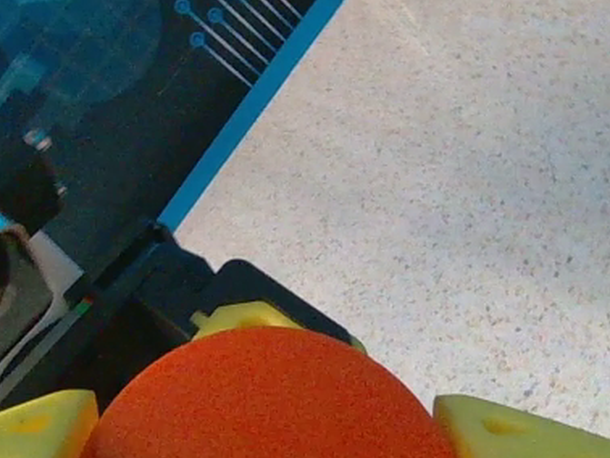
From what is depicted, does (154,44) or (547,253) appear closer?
(547,253)

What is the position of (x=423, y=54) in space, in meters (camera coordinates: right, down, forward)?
(0.109, -0.163, 0.586)

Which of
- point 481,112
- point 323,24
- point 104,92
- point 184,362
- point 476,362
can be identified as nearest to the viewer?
point 184,362

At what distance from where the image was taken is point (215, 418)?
3.06 inches

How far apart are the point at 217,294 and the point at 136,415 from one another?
0.276 ft

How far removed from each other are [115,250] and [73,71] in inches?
22.61

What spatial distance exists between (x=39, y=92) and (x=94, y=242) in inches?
7.67

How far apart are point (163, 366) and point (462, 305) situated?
364mm

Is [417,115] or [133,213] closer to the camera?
[417,115]

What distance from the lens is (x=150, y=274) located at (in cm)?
16.8

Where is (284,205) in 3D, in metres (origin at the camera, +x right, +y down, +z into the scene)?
(-0.020, -0.023, 0.613)

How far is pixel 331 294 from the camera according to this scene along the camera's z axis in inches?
20.10

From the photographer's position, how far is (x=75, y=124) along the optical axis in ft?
2.314

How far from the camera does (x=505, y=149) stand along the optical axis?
1.527 feet

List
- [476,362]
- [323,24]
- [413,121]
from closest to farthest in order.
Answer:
[476,362] → [413,121] → [323,24]

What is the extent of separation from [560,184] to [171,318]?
1.090 ft

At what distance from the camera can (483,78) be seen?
518 mm

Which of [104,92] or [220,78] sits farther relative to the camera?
[220,78]

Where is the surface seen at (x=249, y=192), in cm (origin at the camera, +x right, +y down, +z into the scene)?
(-5.9, -3.9, 66.5)

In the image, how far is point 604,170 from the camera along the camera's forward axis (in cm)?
40.5

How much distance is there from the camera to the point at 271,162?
0.666 meters

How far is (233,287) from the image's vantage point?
16.2 centimetres
